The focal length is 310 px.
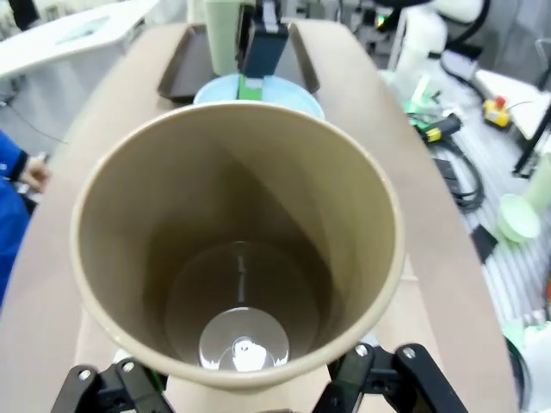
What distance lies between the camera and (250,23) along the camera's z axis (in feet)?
0.810

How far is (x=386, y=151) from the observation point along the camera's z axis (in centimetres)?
44.6

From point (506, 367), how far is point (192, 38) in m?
0.895

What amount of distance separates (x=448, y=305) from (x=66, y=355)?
410 mm

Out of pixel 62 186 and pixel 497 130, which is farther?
pixel 497 130

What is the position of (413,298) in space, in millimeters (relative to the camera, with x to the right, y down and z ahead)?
(156, 91, 303)

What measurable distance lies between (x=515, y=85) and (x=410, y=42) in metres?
0.611

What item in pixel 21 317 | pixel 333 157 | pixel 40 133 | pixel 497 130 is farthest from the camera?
pixel 40 133

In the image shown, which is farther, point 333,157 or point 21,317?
point 21,317

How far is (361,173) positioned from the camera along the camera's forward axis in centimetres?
10.4

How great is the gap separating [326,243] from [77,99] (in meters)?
2.685

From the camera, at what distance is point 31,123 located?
75.35 inches

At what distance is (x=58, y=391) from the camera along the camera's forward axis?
22.3cm

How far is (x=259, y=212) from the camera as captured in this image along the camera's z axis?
15.5 cm

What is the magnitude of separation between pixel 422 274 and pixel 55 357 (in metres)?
0.409

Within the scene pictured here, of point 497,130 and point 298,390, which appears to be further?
point 497,130

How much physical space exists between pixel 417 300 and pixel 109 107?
0.579m

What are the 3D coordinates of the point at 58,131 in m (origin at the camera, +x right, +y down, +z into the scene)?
(-1.511, -0.592, 1.847)

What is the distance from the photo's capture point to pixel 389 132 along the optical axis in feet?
1.564

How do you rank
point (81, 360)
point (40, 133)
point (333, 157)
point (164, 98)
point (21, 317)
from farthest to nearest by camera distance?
1. point (40, 133)
2. point (164, 98)
3. point (21, 317)
4. point (81, 360)
5. point (333, 157)

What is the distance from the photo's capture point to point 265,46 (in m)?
0.228

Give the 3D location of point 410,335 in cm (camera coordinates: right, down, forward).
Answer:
(14.3, 12.3, 27.7)

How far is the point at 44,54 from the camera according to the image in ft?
2.605
